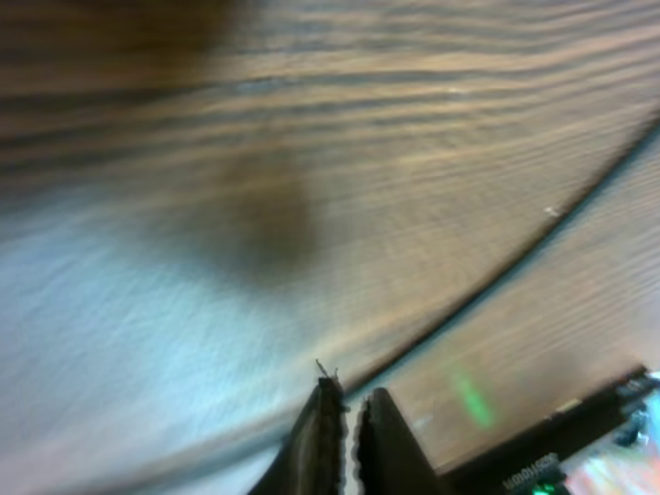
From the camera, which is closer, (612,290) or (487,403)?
(612,290)

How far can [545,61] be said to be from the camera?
8.7 cm

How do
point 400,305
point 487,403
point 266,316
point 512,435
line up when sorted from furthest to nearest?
point 512,435 → point 487,403 → point 400,305 → point 266,316

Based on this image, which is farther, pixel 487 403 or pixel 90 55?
pixel 487 403

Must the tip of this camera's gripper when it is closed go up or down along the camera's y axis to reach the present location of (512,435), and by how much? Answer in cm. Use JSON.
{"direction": "down", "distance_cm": 10.2}

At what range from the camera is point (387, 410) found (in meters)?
0.079

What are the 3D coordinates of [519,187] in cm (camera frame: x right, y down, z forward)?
(4.9, -1.6, 11.2)

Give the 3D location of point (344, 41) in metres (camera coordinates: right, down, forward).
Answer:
(0.002, -0.031, 0.067)

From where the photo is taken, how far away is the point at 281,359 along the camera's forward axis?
0.383ft

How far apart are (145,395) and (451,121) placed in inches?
3.48

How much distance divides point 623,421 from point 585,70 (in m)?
0.321

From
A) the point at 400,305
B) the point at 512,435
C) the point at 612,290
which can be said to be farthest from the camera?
the point at 512,435

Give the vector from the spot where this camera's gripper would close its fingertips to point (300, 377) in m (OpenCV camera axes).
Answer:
(-0.015, 0.002, 0.032)

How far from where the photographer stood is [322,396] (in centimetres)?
8.5

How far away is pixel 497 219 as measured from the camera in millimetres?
117

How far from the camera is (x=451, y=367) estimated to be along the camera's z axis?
17.4cm

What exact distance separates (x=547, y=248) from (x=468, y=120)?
0.075 meters

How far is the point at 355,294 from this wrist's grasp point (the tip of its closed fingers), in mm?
28

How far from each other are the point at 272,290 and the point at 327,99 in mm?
43

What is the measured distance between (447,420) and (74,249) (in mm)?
197

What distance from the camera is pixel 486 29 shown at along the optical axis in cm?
7.6

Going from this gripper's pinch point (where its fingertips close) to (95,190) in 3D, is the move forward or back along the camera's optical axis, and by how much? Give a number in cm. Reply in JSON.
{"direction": "back", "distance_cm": 2.8}

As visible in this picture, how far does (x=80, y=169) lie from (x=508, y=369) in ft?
0.660

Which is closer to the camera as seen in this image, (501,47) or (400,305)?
(501,47)

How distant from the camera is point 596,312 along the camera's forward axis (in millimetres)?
213

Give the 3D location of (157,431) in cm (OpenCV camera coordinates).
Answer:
(-4.3, 4.6, 11.4)

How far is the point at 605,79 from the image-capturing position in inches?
3.87
